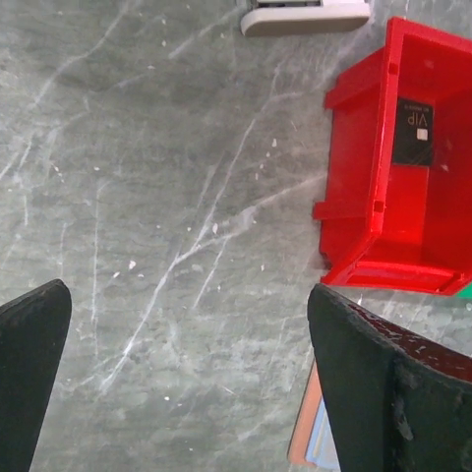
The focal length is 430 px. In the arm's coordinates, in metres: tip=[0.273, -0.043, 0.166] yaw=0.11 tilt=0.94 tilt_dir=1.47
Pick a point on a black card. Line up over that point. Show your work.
Black card: pixel (415, 113)
Where the gripper would land: (133, 268)
Gap right in the picture ~ 0.236 m
Gap up in the picture ~ 0.132 m
Picture right, in the arm's axes = (cos(yaw), sin(yaw)) = (cos(0.11), sin(0.11)) = (0.994, 0.110)
Picture up, in the arm's axes = (-sin(yaw), cos(yaw)) = (-0.110, 0.994)
Move = gap right * picture right + gap up * picture up = 0.236 * (0.994, 0.110) + 0.132 * (-0.110, 0.994) = (0.220, 0.157) m
Goal = tip + move = (0.273, -0.043) + (0.220, 0.157) = (0.493, 0.114) m
Length of the move = sqrt(0.220**2 + 0.157**2) = 0.270 m
Lined up before moving (within 0.02 m)? 0.270 >= 0.02, so no
